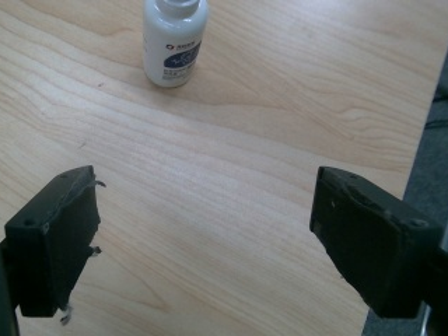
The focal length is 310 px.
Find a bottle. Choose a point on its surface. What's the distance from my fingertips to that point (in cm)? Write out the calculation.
Where the fingertips would meet: at (204, 185), depth ~ 11.2 cm
Bottle: at (174, 42), depth ~ 14.2 cm
Ahead = object depth - fingertip depth = 14.2 - 11.2 = 3.0 cm
Right of the fingertips ~ -1.2 cm
Down from the fingertips ~ -6.5 cm
Straight-line distance = sqrt(ahead**2 + right**2 + down**2) = sqrt(3.0**2 + (-1.2)**2 + (-6.5)**2) = 7.3 cm
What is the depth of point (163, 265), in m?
0.158
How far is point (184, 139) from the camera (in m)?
0.176
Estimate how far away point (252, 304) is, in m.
0.158
